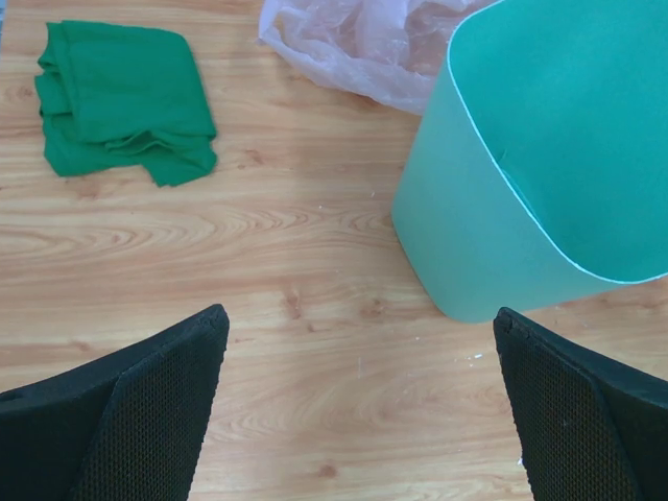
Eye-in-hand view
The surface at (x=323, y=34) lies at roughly 54.5 centimetres from the camera.
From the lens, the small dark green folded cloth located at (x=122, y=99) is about 49.5 centimetres away.
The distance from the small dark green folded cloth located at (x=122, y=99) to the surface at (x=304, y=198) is 22.0 centimetres.
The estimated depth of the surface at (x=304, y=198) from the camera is 52.2 centimetres.
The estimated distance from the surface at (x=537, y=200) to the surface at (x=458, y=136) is 28.8 centimetres.
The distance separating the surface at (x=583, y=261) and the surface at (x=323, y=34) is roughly 40.2 centimetres.
